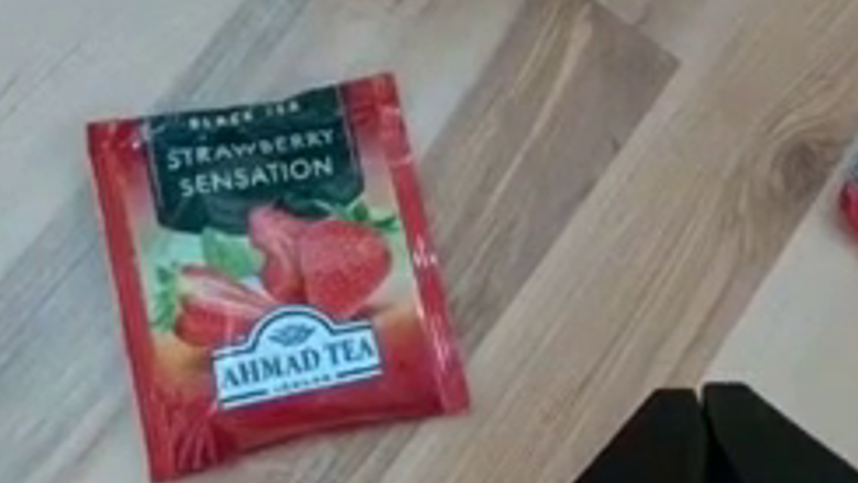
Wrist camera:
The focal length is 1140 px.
Check whether the width of the red tea sachet at pixel (288, 327) is under 49 millimetres.
No
Find the distance between the red tea sachet at pixel (288, 327) and the camera. (in mm)
231 millimetres
